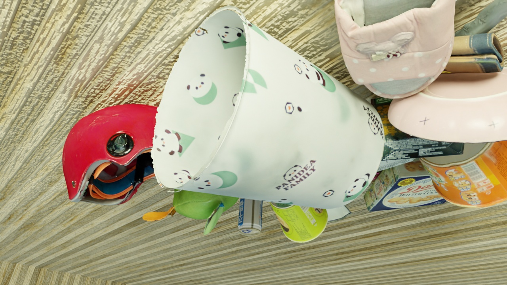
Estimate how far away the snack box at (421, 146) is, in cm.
54.8
